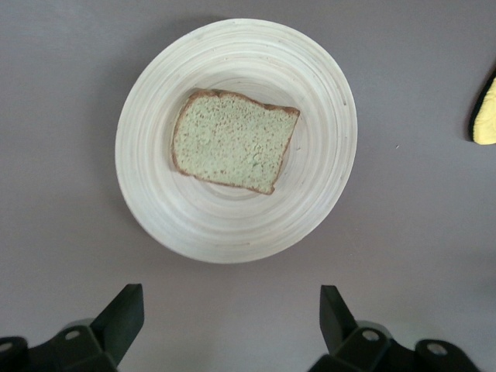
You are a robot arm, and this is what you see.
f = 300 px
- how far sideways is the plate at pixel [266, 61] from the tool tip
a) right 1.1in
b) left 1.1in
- a)
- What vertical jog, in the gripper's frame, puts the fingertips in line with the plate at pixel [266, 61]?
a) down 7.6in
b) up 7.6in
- b)
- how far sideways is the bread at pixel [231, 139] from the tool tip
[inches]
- Left 0.5in
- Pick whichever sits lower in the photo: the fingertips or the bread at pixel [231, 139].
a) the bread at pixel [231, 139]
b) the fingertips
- b)
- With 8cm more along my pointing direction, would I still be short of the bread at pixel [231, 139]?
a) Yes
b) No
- a)
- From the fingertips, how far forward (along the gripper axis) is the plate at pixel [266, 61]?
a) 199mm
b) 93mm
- a)
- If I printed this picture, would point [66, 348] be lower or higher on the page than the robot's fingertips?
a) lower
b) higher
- a)
